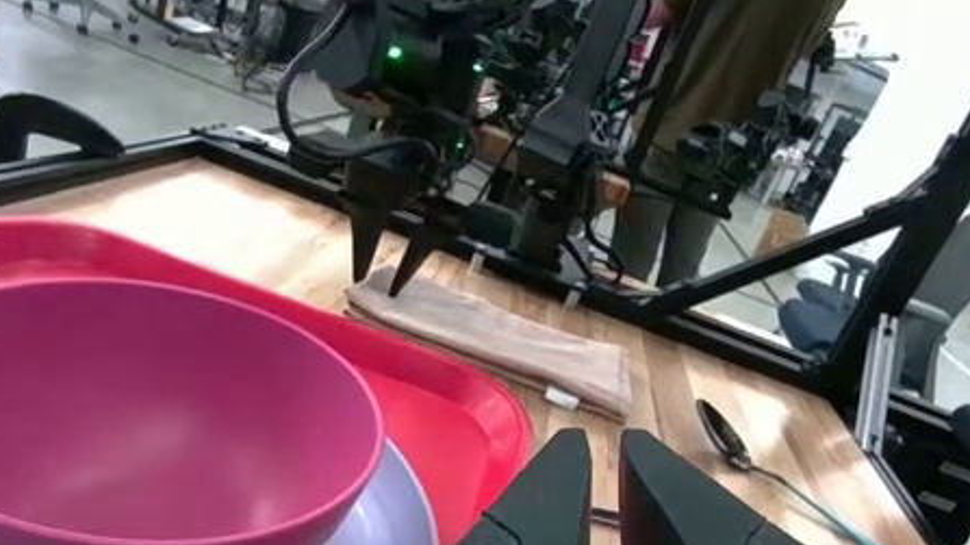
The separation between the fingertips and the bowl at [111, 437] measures 10.1 in.
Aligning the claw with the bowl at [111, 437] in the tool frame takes 7.4 in left and 3.0 in down.
